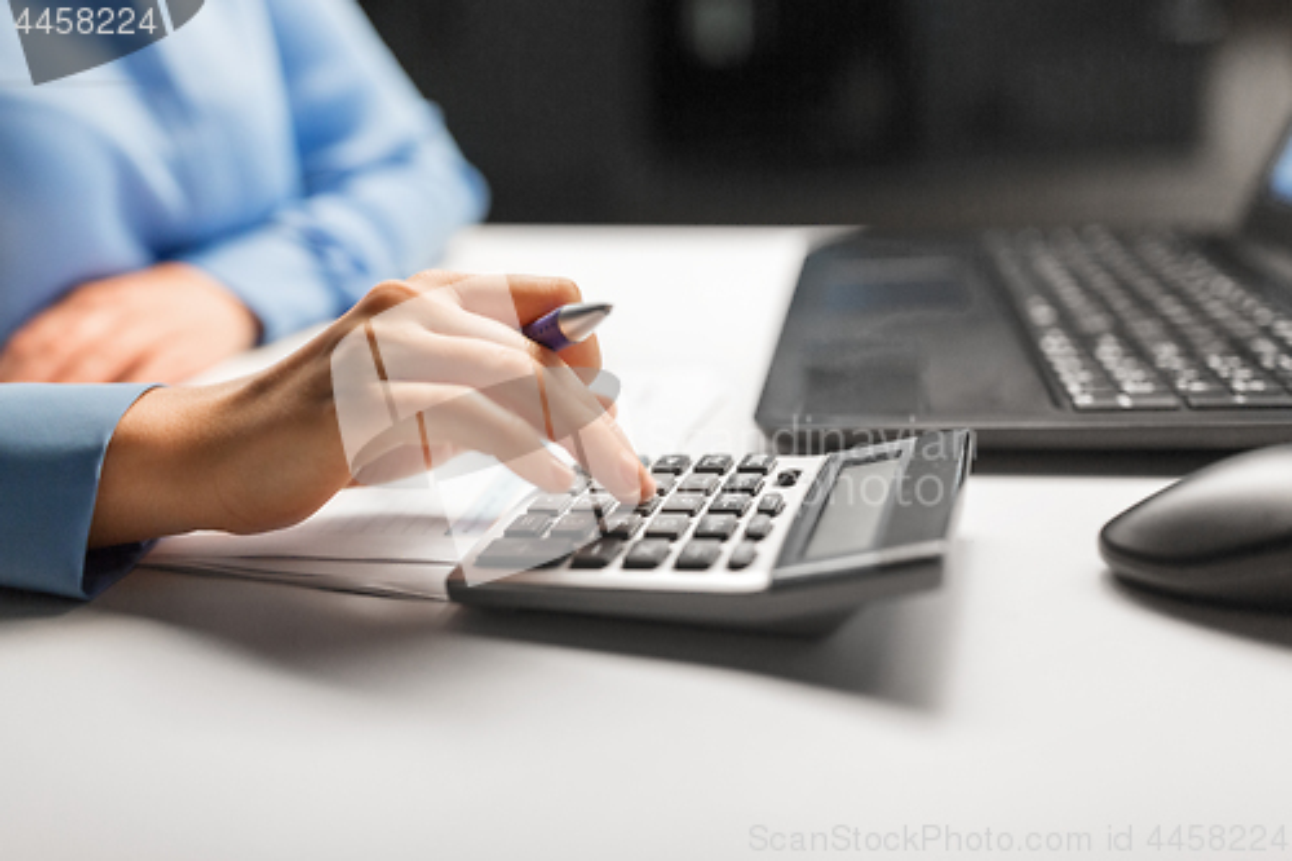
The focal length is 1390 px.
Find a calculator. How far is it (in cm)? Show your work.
Position in the image: (735, 539)
Edges: (450, 580), (957, 502)
Span in pixels = √((957 − 450)² + (580 − 502)²) = 513 px
Real span ≈ 16.3 cm
Depth = focal length × real span / span in pixels = 1390 × 16.3 / 513 = 44.2 cm
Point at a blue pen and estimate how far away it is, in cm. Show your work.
Position in the image: (567, 324)
Edges: (528, 337), (613, 306)
Span in pixels = √((613 − 528)² + (337 − 306)²) = 90 px
Real span ≈ 3.1 cm
Depth = focal length × real span / span in pixels = 1390 × 3.1 / 90 = 47.9 cm
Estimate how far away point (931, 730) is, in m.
0.385
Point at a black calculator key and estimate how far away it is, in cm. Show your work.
Position in the image: (525, 554)
Edges: (476, 559), (574, 546)
Span in pixels = √((574 − 476)² + (559 − 546)²) = 99 px
Real span ≈ 3.2 cm
Depth = focal length × real span / span in pixels = 1390 × 3.2 / 99 = 44.9 cm
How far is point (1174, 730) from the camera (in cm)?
38.1
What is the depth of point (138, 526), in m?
0.484
